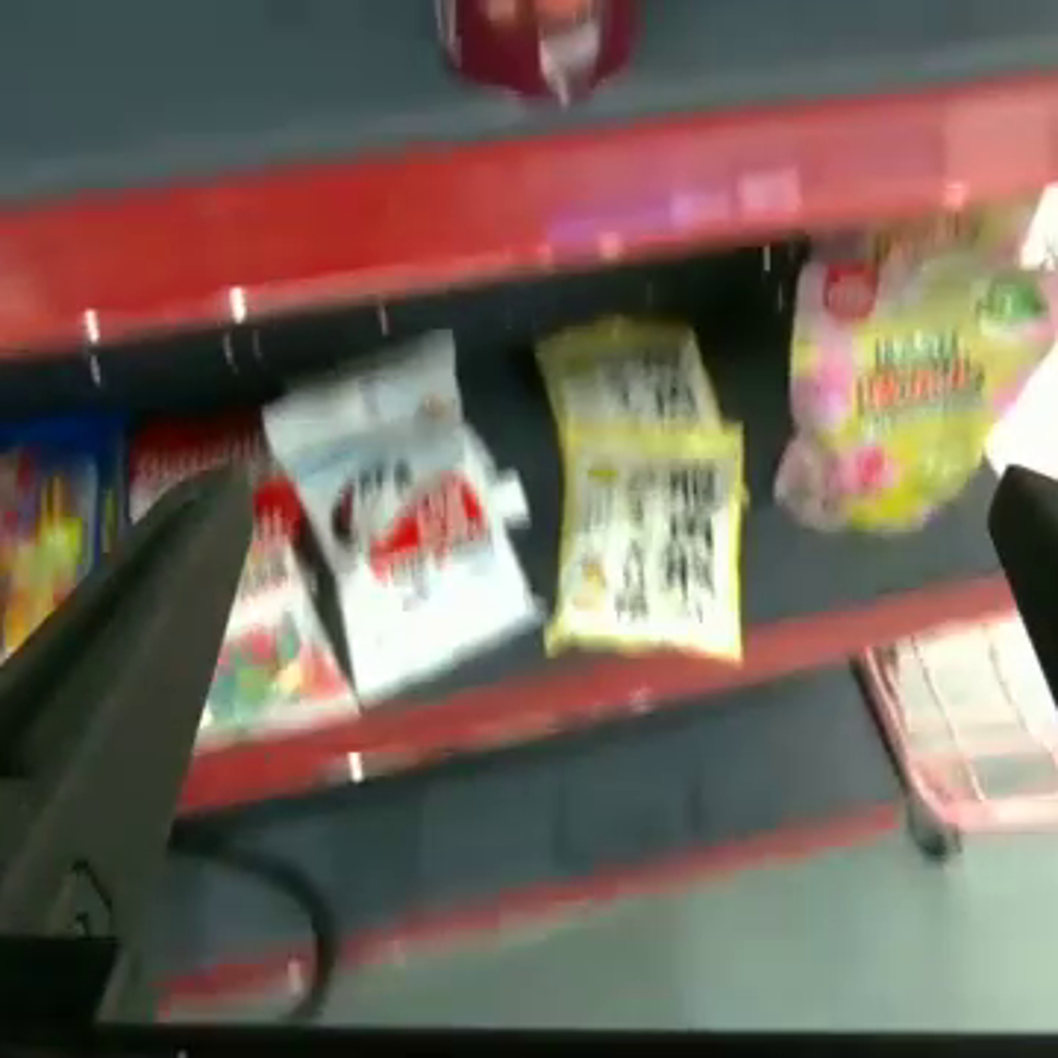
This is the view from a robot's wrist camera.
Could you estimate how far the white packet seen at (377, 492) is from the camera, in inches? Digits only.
26.4

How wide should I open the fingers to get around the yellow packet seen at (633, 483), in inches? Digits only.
4.9

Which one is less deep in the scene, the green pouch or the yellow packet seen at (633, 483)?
green pouch

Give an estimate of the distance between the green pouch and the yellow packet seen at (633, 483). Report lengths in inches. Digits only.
8.6

